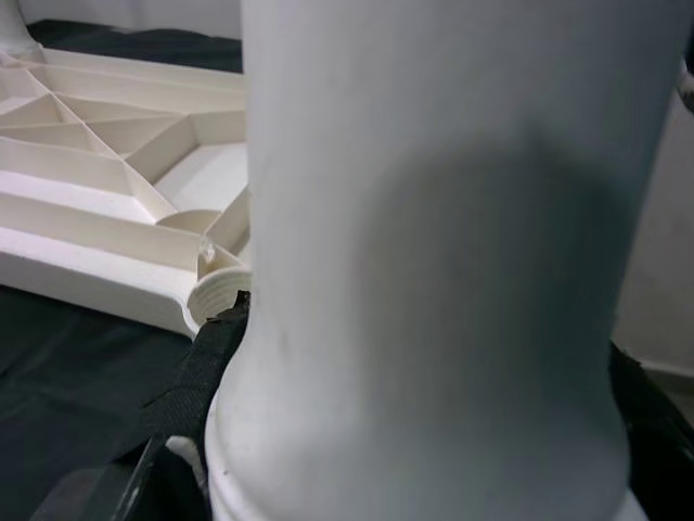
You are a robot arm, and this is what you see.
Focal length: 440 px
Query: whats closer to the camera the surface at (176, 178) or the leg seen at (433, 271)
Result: the leg seen at (433, 271)
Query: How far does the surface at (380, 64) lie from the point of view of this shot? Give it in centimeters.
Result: 4.5 centimeters
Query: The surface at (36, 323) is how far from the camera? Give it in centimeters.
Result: 28.9 centimeters
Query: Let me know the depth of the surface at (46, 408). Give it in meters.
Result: 0.244 meters
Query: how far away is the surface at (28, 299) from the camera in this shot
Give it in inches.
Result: 12.1 inches
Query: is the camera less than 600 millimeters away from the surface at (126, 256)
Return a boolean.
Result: true
